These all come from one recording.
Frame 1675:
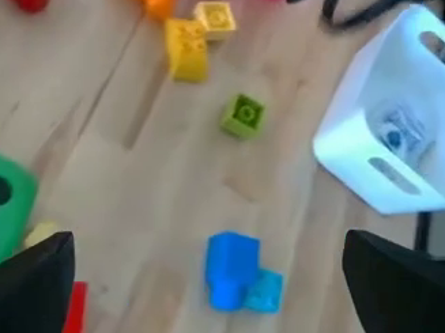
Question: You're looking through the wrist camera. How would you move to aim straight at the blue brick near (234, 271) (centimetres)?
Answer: 3.7 cm to the right, 13.7 cm down

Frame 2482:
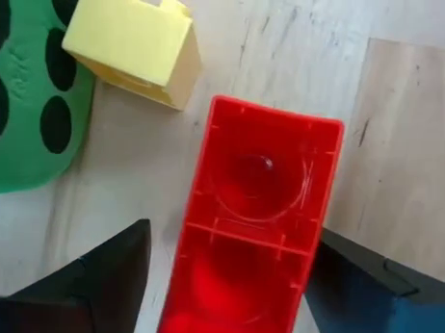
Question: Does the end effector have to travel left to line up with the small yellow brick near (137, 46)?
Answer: Yep

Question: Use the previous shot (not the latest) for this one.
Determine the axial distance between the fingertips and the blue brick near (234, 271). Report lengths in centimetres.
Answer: 20.3 cm

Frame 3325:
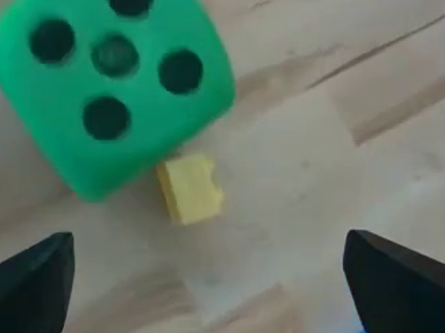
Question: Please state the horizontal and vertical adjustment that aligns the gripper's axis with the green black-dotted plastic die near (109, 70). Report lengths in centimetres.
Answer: 3.3 cm to the left, 3.5 cm up

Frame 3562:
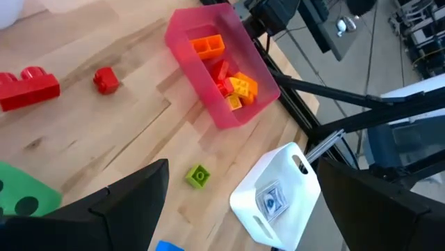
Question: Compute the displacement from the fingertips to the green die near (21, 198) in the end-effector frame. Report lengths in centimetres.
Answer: 20.1 cm to the left, 7.9 cm down, 7.7 cm forward

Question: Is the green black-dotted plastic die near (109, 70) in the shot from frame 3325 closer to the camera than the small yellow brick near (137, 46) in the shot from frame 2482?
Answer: Nope

